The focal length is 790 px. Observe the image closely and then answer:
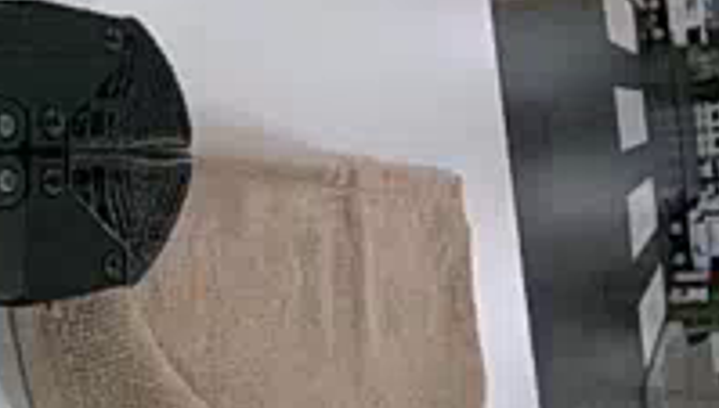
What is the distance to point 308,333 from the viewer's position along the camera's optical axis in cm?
32.7

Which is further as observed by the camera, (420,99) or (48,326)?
(420,99)

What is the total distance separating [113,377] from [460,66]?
0.35 m

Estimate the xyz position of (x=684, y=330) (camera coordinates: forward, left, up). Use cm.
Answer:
(806.3, -345.9, -134.7)

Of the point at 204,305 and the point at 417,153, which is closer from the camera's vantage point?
the point at 204,305

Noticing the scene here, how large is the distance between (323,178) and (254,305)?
0.07 metres

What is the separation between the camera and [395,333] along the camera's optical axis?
38.2cm

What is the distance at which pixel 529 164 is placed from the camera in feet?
12.36

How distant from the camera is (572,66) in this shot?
488.6 cm

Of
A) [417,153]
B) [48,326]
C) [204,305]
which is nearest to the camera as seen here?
[48,326]

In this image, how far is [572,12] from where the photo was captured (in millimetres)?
5056

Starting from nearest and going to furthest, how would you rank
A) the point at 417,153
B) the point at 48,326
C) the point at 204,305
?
the point at 48,326, the point at 204,305, the point at 417,153

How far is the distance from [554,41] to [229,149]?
4.51m

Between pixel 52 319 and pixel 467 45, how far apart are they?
37.5cm

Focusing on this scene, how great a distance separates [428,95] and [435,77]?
0.79 inches

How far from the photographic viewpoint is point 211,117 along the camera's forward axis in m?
0.29

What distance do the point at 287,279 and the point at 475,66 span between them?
284 millimetres

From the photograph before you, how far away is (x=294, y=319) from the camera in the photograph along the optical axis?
31.9cm

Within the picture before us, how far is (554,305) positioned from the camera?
4011 mm

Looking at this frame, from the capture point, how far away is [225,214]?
287mm

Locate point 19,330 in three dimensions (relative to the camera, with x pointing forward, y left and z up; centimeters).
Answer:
(22.4, 9.0, -3.3)

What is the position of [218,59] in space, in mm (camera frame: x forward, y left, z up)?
(294, 51, 54)
